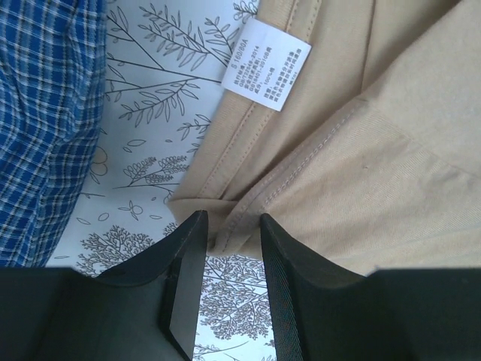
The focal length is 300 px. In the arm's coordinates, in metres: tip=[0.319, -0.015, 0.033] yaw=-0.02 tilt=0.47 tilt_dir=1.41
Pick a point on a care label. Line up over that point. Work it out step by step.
Care label: at (267, 59)
Where the gripper would land: (231, 211)
Gap right in the image ≈ 0.017 m
Gap up in the image ≈ 0.074 m
Image right, in the arm's axes = (cos(yaw), sin(yaw)) = (cos(-0.02), sin(-0.02)) = (1.000, -0.020)
Image up, in the arm's axes = (-sin(yaw), cos(yaw)) = (0.020, 1.000)
Move = gap right × image right + gap up × image up = 0.017 × (1.000, -0.020) + 0.074 × (0.020, 1.000) = (0.018, 0.074) m
Target = tip + move = (0.319, -0.015) + (0.018, 0.074) = (0.337, 0.059) m
Length of the move = √(0.018² + 0.074²) = 0.076 m
Lined up before moving (within 0.02 m)? 0.076 ≥ 0.02, so no
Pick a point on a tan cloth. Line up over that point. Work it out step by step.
Tan cloth: at (368, 173)
Where the gripper would land: (231, 211)
Gap right in the image ≈ 0.074 m
Gap up in the image ≈ 0.018 m
Image right, in the arm's axes = (cos(yaw), sin(yaw)) = (cos(-0.02), sin(-0.02)) = (1.000, -0.020)
Image up, in the arm's axes = (-sin(yaw), cos(yaw)) = (0.020, 1.000)
Move = gap right × image right + gap up × image up = 0.074 × (1.000, -0.020) + 0.018 × (0.020, 1.000) = (0.074, 0.017) m
Target = tip + move = (0.319, -0.015) + (0.074, 0.017) = (0.393, 0.002) m
Length of the move = √(0.074² + 0.017²) = 0.076 m
Lined up before moving (within 0.02 m)? 0.076 ≥ 0.02, so no
